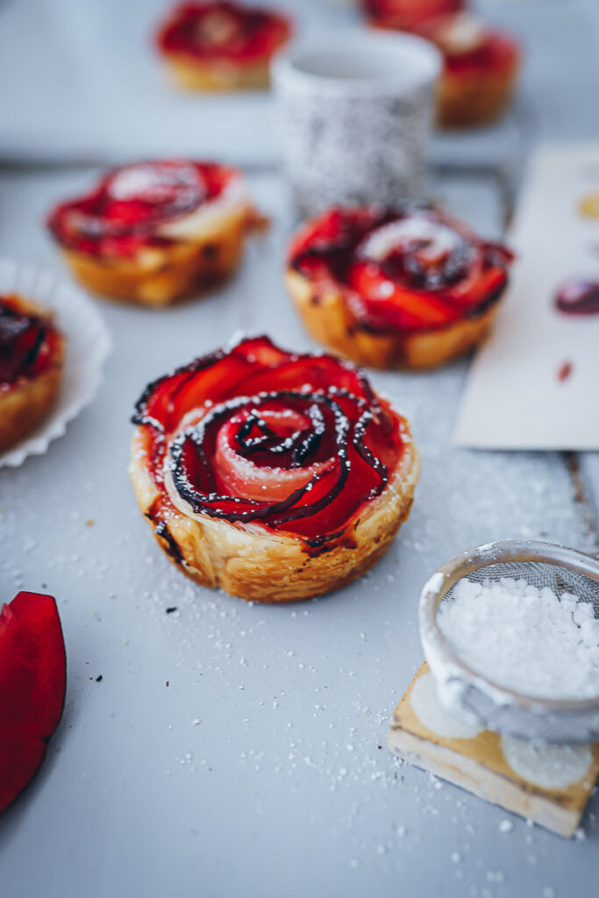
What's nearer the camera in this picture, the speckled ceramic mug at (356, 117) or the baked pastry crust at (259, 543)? The baked pastry crust is closer to the camera.
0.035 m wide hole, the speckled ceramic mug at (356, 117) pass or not No.
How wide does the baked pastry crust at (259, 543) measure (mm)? Around 76 mm across.
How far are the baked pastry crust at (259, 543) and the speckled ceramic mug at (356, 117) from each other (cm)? Around 20.7 cm.
